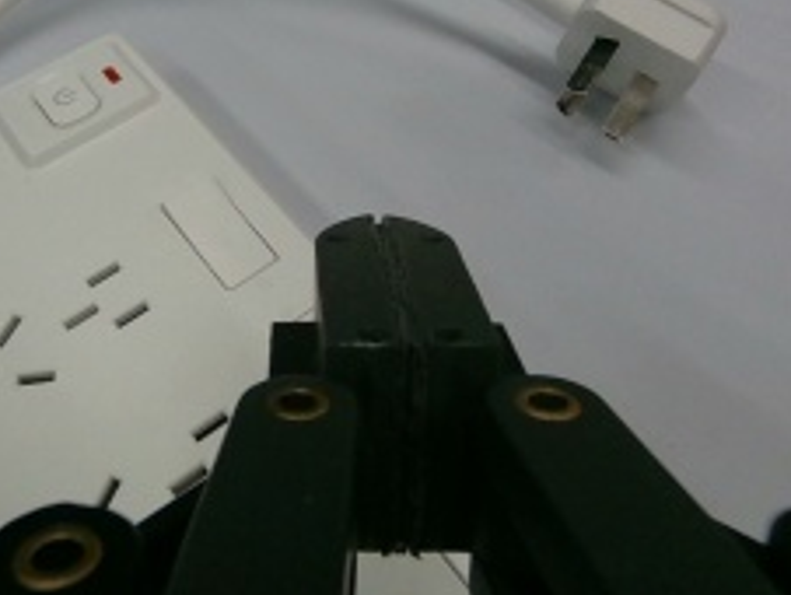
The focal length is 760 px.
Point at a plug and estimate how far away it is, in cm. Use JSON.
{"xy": [645, 29], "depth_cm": 19.5}
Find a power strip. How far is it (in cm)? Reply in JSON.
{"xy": [89, 260], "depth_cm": 17.2}
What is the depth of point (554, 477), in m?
0.061
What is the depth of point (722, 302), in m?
0.187
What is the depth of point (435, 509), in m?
0.080
